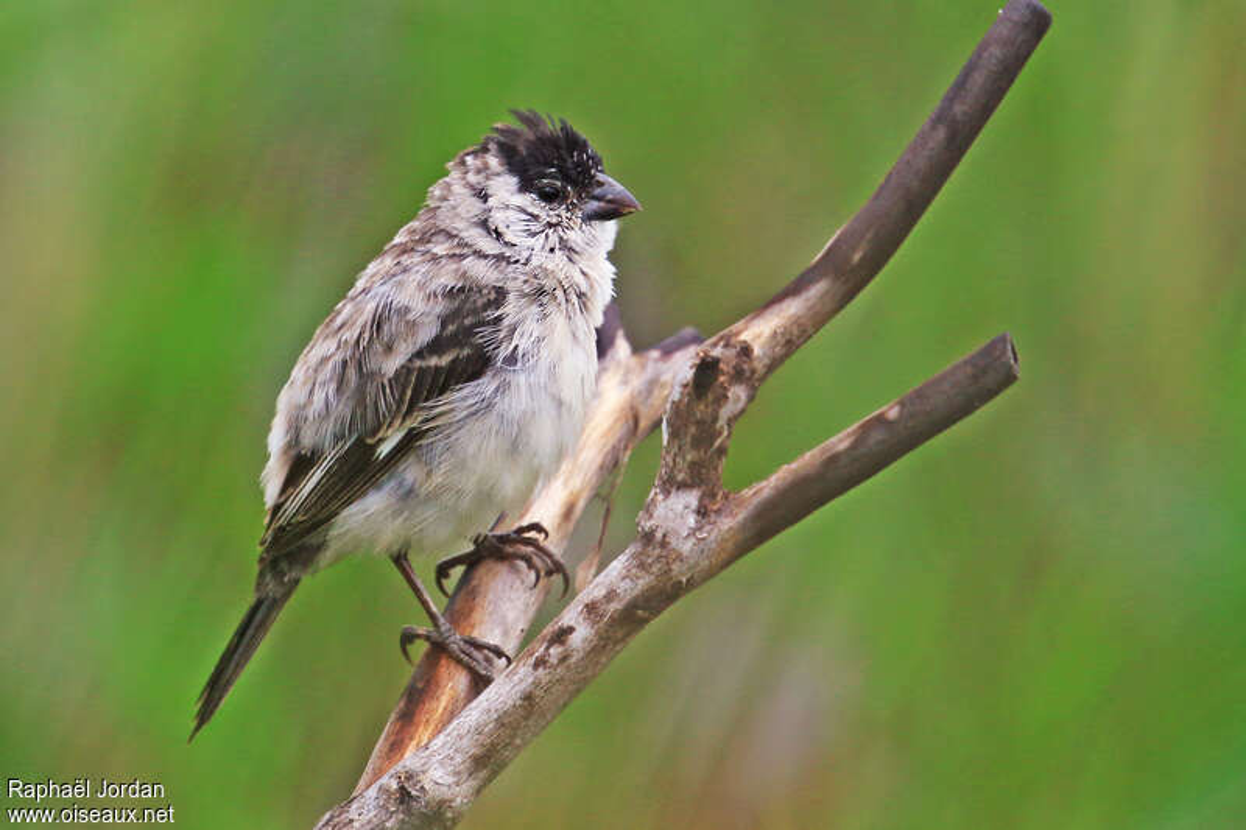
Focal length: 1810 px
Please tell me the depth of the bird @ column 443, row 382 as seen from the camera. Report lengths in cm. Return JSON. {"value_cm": 24.0}
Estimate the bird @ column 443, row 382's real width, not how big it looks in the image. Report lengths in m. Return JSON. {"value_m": 0.037}
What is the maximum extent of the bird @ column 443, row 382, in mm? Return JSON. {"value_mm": 95}
